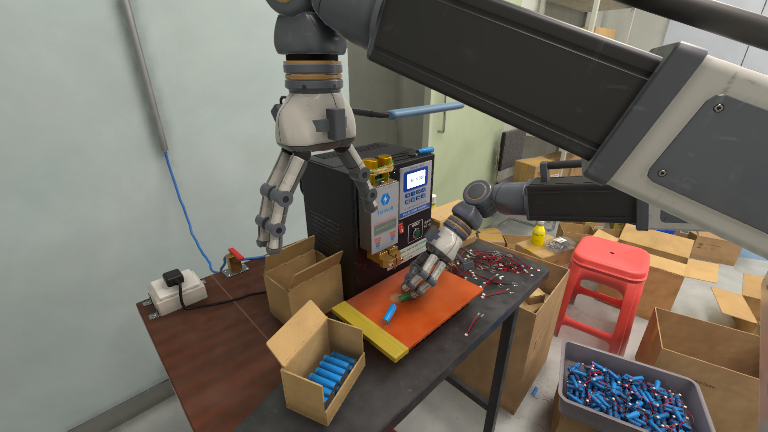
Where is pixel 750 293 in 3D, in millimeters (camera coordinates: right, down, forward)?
(1955, 413, 1795)

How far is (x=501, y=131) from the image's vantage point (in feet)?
8.39

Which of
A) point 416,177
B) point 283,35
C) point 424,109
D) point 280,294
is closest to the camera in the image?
point 283,35

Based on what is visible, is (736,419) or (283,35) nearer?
(283,35)

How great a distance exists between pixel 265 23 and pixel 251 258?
887 millimetres

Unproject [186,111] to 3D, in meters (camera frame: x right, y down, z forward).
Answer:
(-0.674, -0.356, 1.148)

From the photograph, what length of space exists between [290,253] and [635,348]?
1.78 m

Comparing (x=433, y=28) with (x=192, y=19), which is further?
(x=192, y=19)

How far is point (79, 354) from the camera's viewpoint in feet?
3.73

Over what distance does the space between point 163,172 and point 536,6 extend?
2754 mm

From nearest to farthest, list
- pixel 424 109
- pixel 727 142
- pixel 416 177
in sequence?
pixel 727 142
pixel 424 109
pixel 416 177

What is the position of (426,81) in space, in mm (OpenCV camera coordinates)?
(33, -105, 263)

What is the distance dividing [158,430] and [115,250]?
711 millimetres

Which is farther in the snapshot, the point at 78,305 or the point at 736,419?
the point at 736,419

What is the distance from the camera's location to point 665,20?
125.22 inches

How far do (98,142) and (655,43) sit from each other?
4.42 meters

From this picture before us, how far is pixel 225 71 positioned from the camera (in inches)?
47.07

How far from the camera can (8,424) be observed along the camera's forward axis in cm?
105.8

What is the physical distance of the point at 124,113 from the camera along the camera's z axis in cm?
103.5

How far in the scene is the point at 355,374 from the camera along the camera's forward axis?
58.3 cm

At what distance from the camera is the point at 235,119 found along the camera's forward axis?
4.154 ft

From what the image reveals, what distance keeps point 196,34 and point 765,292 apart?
1514 millimetres

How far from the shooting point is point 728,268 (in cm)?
228.4
